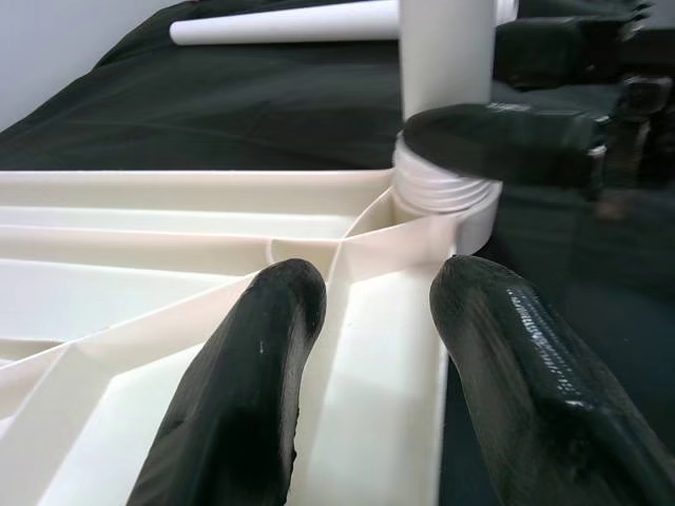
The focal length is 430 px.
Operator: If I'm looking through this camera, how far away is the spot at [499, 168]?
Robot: 0.17 m.
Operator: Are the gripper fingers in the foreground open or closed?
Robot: The gripper is open, with a gap between its two fingers.
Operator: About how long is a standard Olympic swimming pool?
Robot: An Olympic swimming pool is 50 metres long.
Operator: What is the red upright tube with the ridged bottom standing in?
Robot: The tube is white, not red; it's in a round white socket.
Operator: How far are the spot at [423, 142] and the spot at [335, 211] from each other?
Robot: 0.08 m.
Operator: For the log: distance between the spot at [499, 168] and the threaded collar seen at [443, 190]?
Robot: 0.03 m.
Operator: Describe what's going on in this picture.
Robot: Two black gripper fingers reach toward a white plastic piece with raised ribs. At its corner, a white tube with a threaded base stands in a round socket, with another black gripper beside it. Another white tube lies on the dark cloth behind.
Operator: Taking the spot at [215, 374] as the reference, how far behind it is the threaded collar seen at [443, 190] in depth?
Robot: 0.13 m.
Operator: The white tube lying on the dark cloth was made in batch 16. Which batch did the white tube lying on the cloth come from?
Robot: Batch 16
